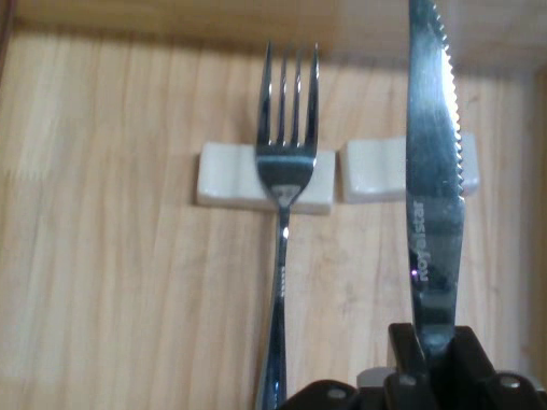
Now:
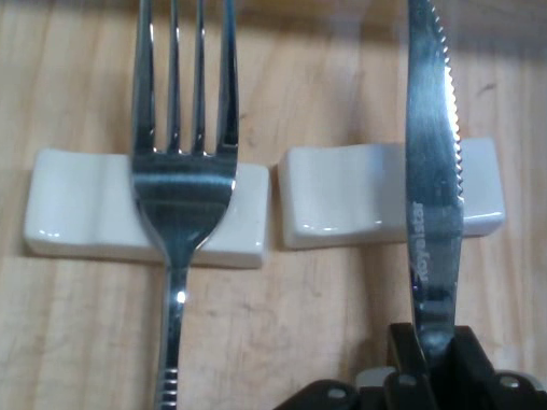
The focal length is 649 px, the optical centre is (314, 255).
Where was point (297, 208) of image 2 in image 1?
[352, 177]
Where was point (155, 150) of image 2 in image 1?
[269, 142]
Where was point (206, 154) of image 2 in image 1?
[298, 144]
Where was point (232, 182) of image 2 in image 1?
[313, 161]
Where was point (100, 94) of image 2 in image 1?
[231, 107]
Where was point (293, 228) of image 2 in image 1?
[349, 189]
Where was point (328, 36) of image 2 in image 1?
[371, 67]
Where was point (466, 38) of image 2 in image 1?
[462, 66]
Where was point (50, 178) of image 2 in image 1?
[209, 159]
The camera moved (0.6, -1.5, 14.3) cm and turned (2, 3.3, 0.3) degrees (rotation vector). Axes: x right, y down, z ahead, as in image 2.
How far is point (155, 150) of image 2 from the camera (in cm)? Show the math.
In image 1: (269, 142)
Lens distortion: small
Corrected for the turn = (269, 142) rotated by (-2, -3.3, -0.3) degrees = (231, 165)
Parallax in x = 231 - 155 = 76 px
Pixels from centre = 231 - 314 = -83 px
Depth = (focal length · move right - pixels from centre · move ahead) / parallax = (649 · 0.6 - (-83) · 14.3) / 76 = (389.4 - (-1186.9)) / 76 = 1576.3 / 76 = 20.7 cm
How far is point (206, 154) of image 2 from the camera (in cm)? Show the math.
In image 1: (298, 144)
Lens distortion: small
Corrected for the turn = (298, 144) rotated by (-2, -3.3, -0.3) degrees = (260, 167)
Parallax in x = 260 - 206 = 54 px
Pixels from centre = 260 - 314 = -54 px
Depth = (focal length · move right - pixels from centre · move ahead) / parallax = (649 · 0.6 - (-54) · 14.3) / 54 = (389.4 - (-772.2)) / 54 = 1161.6 / 54 = 21.5 cm
